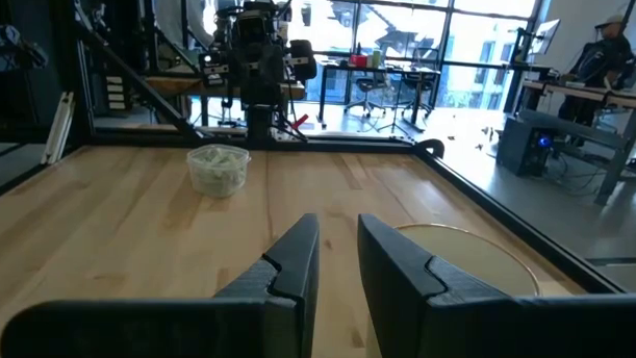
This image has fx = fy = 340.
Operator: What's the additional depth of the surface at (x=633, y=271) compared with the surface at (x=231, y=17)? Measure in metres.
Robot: 1.26 meters
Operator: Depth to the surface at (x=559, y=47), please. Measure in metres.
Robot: 3.57 meters
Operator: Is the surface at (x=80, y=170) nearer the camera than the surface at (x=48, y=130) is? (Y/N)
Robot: Y
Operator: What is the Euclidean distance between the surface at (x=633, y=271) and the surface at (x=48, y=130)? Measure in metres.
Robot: 2.61 meters
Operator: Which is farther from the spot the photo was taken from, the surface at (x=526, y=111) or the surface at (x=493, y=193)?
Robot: the surface at (x=526, y=111)
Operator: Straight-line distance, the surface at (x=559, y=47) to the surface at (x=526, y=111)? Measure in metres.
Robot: 1.01 meters
